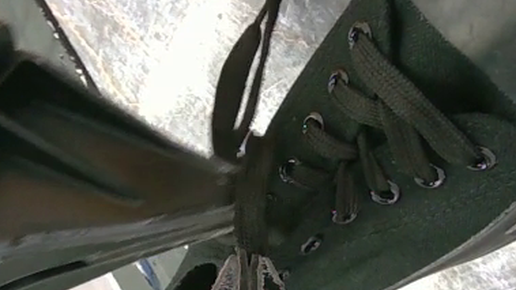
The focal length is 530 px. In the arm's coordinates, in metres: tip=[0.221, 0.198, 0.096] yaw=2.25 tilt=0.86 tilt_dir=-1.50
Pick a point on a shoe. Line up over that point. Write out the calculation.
Shoe: pixel (509, 46)
Spot straight below the gripper: (333, 224)
Error right in the image ≈ 0.045 m
Error up in the image ≈ 0.061 m
Image right, in the arm's axes = (cos(yaw), sin(yaw)) = (cos(2.25), sin(2.25)) = (-0.628, 0.778)
Image up, in the arm's axes = (-sin(yaw), cos(yaw)) = (-0.778, -0.628)
Move = error right × image right + error up × image up = 0.045 × (-0.628, 0.778) + 0.061 × (-0.778, -0.628) = (-0.076, -0.003) m
Goal = tip + move = (0.221, 0.198) + (-0.076, -0.003) = (0.145, 0.195) m
Length of the move = √((-0.076)² + (-0.003)²) = 0.076 m
Lined up already (within 0.02 m)? 0.076 ≥ 0.02, so no
